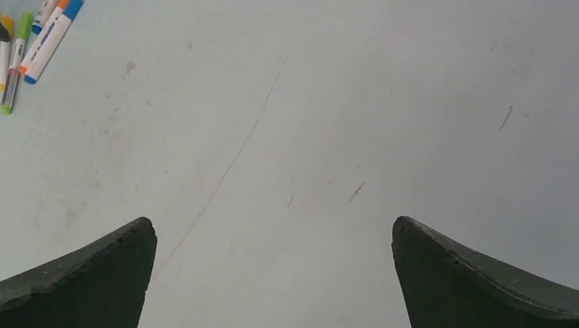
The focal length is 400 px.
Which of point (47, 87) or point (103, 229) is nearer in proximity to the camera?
point (103, 229)

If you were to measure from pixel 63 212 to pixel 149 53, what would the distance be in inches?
7.51

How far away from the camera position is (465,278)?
9.2 cm

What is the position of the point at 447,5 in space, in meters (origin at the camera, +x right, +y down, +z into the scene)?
(0.151, -0.152, 0.394)

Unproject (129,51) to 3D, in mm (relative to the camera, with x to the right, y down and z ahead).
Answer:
(-180, -125, 446)

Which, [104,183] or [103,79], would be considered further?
[103,79]

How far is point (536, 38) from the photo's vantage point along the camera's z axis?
365 millimetres

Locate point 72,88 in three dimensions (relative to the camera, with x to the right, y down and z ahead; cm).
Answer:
(-24.4, -8.5, 44.2)

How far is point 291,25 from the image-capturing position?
0.42m

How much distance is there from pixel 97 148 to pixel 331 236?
0.26 meters

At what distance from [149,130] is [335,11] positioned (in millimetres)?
224

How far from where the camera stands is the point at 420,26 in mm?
391

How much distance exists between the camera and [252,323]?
12.50 inches

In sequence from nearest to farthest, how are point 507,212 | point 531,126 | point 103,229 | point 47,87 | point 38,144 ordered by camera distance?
point 507,212, point 531,126, point 103,229, point 38,144, point 47,87

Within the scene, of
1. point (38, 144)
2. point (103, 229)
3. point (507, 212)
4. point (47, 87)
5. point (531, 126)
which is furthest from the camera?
point (47, 87)

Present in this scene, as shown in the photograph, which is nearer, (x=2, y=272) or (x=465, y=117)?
(x=465, y=117)

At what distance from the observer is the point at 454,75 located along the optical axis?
366mm

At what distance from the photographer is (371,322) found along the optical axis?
0.995 ft

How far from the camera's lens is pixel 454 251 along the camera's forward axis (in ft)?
0.35

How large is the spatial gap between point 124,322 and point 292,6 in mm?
380

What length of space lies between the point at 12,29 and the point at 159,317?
0.42 m

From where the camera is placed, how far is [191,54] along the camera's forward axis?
0.43m

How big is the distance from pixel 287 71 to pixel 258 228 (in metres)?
0.16
